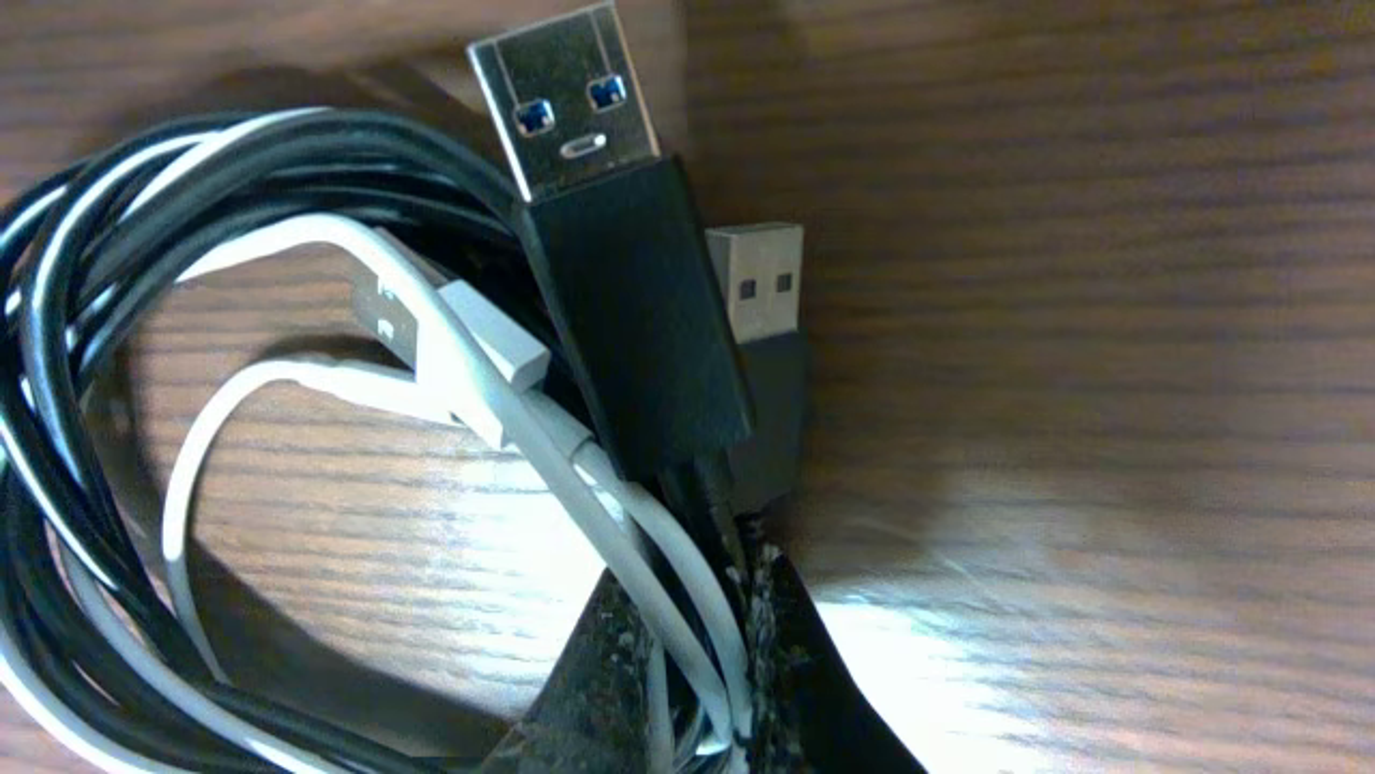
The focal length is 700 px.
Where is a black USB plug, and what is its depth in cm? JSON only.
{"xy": [613, 239], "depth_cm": 6.7}
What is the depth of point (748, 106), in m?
0.083
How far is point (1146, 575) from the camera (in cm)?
8.8
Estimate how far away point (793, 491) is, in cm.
9.4
